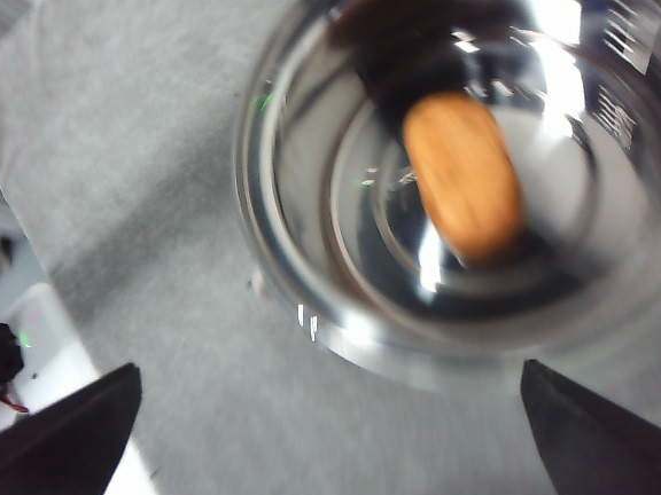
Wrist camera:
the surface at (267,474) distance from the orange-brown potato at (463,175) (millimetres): 246
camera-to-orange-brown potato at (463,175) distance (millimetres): 269
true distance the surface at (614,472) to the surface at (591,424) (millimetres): 8
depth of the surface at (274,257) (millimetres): 261
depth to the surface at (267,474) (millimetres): 364
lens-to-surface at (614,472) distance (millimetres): 80
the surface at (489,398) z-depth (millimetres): 324
